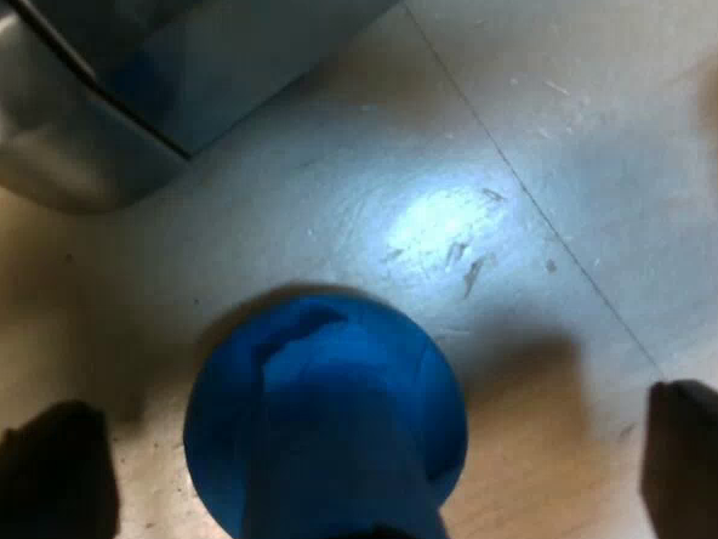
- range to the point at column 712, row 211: 5.7 inches
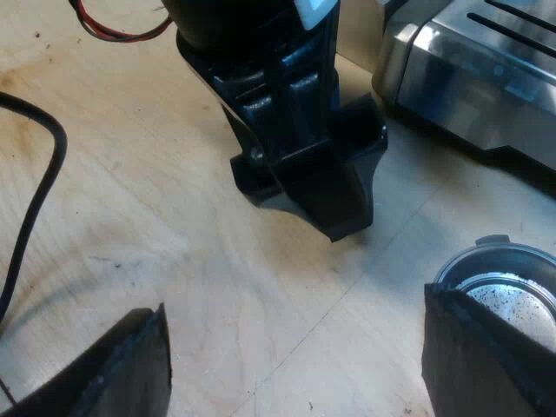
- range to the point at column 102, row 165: 12.5 inches
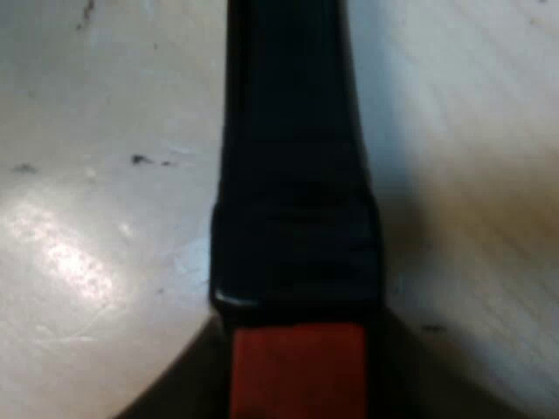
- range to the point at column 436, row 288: 4.9 inches
